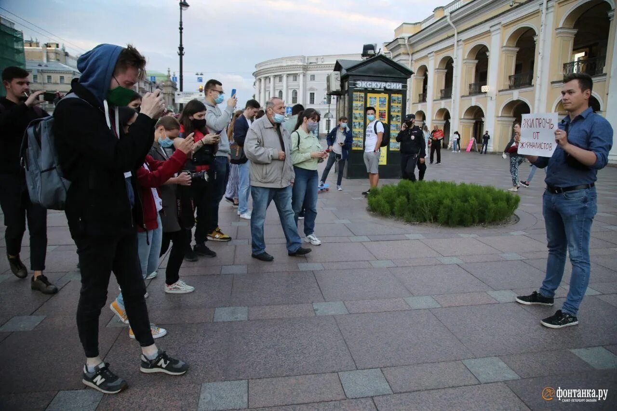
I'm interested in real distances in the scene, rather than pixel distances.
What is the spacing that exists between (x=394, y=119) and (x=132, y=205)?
36.5 ft

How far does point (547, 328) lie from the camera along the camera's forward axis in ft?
11.2

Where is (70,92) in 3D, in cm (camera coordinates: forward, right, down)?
(241, -135, -64)

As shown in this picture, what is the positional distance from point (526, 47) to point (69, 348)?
3677cm

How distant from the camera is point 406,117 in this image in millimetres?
9875

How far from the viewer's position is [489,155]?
28953 millimetres

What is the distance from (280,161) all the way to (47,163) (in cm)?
302

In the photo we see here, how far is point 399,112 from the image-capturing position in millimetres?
12836

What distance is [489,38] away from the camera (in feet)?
98.1

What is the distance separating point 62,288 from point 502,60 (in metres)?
31.1

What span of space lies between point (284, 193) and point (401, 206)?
9.19 feet

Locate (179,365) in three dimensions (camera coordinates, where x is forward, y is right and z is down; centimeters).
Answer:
(276, -84, 104)

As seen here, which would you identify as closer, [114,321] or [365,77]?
[114,321]

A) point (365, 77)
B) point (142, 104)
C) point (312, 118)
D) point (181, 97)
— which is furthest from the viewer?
point (181, 97)

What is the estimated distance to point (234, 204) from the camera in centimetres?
878

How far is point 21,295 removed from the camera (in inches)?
160

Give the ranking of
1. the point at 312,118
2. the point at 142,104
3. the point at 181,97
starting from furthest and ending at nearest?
the point at 181,97, the point at 312,118, the point at 142,104

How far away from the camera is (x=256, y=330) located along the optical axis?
11.1 feet

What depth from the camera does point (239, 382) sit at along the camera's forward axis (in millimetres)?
2686

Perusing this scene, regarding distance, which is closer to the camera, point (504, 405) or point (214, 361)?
point (504, 405)

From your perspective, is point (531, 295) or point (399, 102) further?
point (399, 102)

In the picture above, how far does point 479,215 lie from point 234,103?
14.0ft

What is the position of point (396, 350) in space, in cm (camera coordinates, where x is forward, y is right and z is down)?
(307, 64, 105)
